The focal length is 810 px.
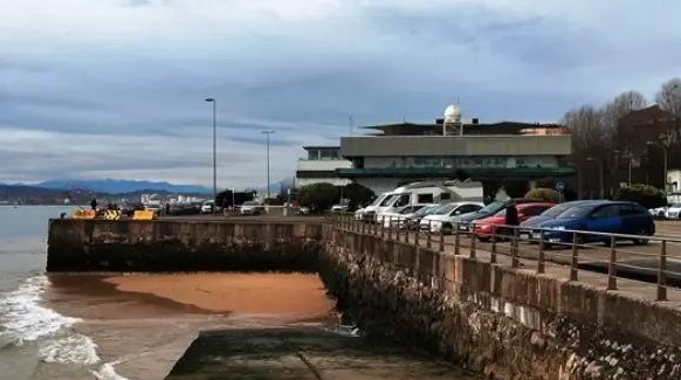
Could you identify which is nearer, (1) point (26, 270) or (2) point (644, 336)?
(2) point (644, 336)

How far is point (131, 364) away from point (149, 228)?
3040 centimetres

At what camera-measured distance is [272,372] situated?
14.7 metres

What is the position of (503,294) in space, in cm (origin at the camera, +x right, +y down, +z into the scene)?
(295, 189, 1463)

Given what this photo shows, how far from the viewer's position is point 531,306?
13.3m

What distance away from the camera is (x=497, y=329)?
1464 cm

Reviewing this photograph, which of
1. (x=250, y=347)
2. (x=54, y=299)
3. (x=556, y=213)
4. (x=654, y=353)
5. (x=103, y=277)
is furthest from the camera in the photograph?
(x=103, y=277)

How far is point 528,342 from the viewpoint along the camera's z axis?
43.4 feet

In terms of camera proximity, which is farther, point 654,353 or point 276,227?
point 276,227

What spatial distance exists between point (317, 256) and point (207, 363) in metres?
29.1

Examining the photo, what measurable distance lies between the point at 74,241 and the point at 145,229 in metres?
4.07

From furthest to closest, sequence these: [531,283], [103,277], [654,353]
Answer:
[103,277] > [531,283] > [654,353]

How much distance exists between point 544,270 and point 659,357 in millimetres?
4624

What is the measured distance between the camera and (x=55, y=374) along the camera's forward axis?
17.5 m

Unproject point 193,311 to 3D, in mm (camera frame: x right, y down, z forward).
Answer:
(-5307, 4405, 29450)

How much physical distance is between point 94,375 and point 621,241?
14.6 meters

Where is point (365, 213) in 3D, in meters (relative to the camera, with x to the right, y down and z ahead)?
(1.36, 1.27, 43.87)

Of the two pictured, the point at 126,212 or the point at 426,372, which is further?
the point at 126,212

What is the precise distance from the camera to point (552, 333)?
12.4 metres

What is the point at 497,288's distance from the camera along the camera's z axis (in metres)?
14.9

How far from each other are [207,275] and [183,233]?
14.5 feet

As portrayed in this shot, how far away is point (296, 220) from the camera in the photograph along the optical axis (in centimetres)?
5695

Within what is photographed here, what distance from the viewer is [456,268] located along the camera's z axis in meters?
17.5
